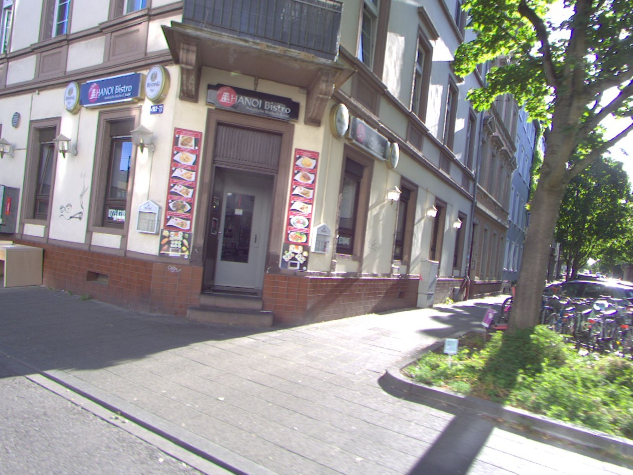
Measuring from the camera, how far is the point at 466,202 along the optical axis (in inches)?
680

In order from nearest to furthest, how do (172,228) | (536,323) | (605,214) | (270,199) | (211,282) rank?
(536,323) → (172,228) → (211,282) → (270,199) → (605,214)

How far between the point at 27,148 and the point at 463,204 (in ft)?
46.8

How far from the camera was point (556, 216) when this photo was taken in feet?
20.0

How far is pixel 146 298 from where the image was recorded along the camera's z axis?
7110 mm

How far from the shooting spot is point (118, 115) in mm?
8048

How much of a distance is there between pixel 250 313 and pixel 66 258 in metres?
4.11

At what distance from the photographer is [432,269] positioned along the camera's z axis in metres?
12.7

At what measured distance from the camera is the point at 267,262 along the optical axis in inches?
303

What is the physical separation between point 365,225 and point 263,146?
3073mm

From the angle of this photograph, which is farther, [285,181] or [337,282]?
[337,282]

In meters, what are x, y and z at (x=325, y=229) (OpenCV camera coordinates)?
(0.17, -0.13, 7.94)

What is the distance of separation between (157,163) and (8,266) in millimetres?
3879

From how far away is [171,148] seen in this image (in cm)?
723

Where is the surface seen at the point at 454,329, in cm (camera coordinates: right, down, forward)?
(309, 197, 931)

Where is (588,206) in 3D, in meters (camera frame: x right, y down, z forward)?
(17.04, -1.83, 26.09)

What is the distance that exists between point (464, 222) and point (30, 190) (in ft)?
48.1

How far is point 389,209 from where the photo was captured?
10671 mm

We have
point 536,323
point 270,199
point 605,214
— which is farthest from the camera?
point 605,214

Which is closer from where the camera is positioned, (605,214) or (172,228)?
(172,228)

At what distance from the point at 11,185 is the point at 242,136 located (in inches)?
254

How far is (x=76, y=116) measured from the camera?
885 cm
